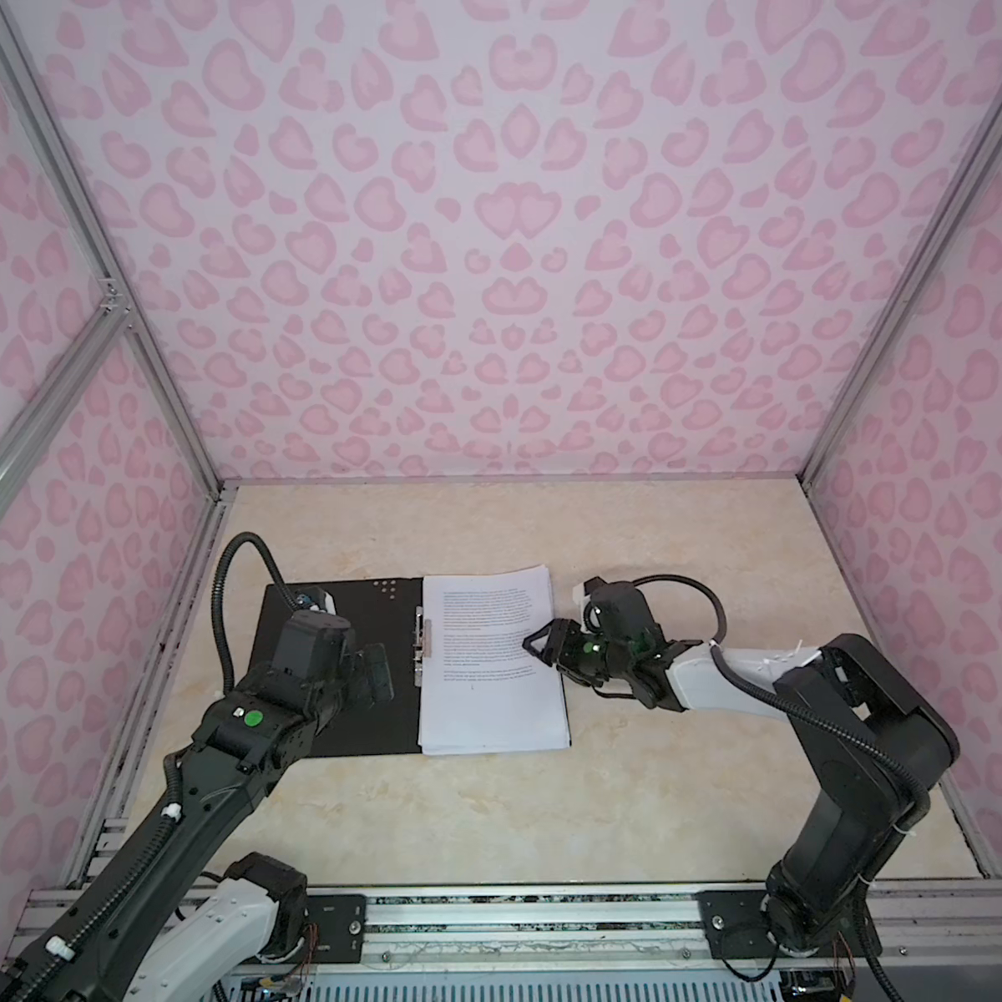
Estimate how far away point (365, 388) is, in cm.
111.5
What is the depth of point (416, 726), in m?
0.899
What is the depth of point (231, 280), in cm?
95.7
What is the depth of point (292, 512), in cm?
120.2
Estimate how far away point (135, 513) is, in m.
1.028
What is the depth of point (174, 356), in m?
1.050
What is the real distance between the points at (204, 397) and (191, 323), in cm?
14.5
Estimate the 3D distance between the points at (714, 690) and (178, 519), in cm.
97.1
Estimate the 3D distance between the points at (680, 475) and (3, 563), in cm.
111.2
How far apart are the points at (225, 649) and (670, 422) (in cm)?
89.5
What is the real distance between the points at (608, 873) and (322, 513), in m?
0.778
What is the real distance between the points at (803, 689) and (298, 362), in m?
0.905
